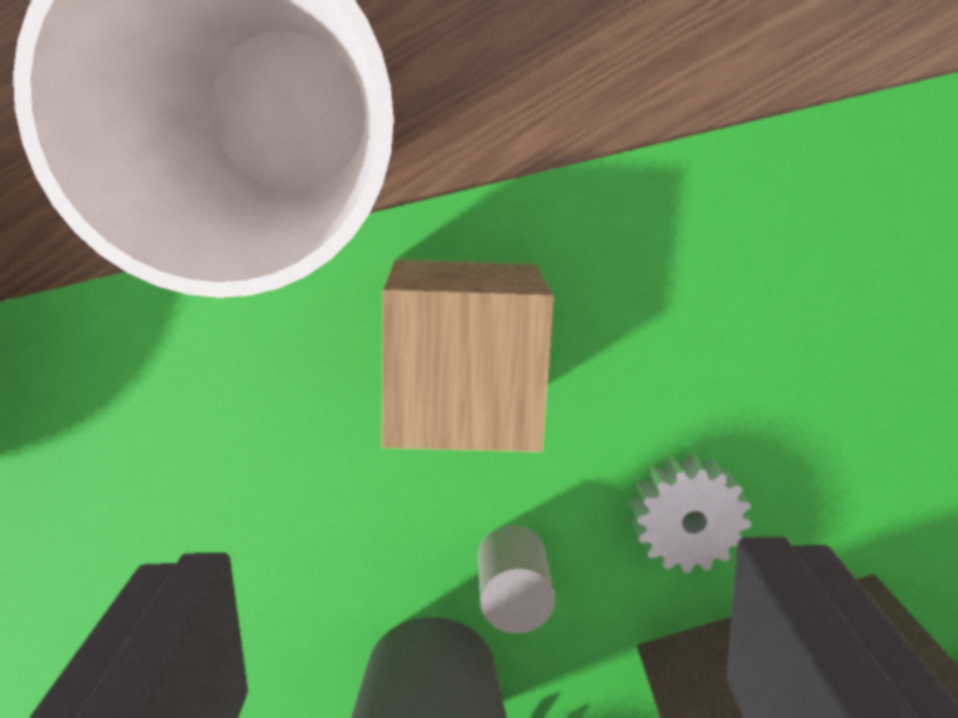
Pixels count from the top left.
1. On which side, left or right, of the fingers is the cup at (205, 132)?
left
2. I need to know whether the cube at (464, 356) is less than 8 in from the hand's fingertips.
yes
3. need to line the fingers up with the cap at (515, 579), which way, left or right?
right
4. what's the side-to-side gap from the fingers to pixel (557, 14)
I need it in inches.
right: 0.9 in
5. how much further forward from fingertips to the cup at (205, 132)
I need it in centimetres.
approx. 14.3 cm
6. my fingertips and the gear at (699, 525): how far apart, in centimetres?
approx. 18.0 cm
